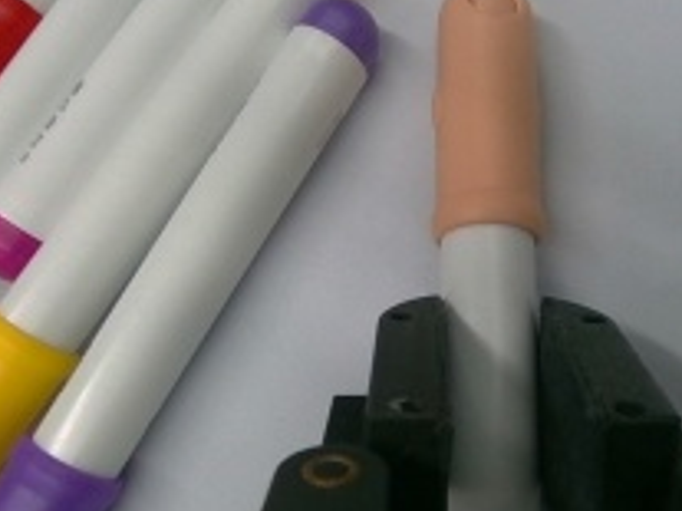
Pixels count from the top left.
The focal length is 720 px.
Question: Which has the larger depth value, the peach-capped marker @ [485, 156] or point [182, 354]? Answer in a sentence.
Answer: That would be point [182, 354].

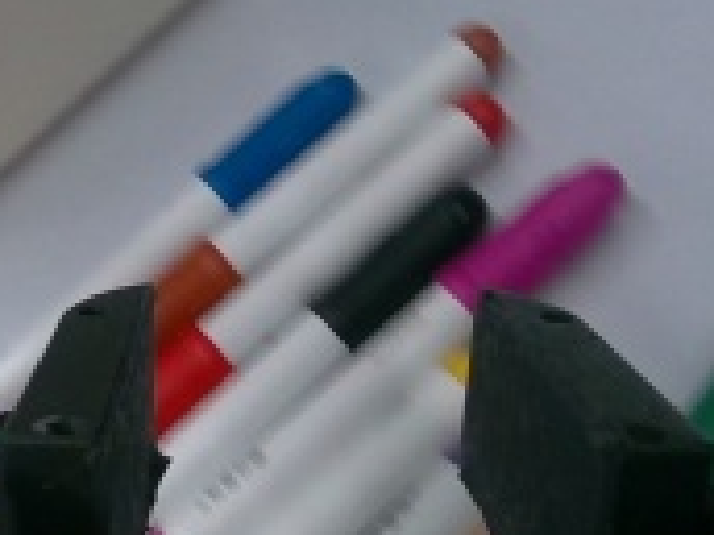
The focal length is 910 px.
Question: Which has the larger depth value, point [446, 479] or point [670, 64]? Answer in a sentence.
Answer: That would be point [670, 64].

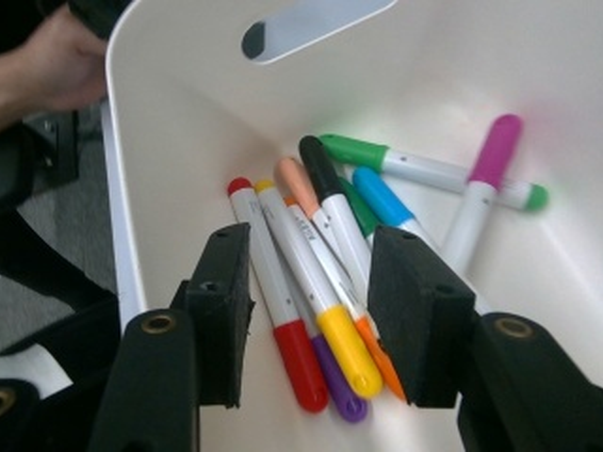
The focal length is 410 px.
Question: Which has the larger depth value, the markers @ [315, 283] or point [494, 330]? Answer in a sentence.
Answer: That would be the markers @ [315, 283].

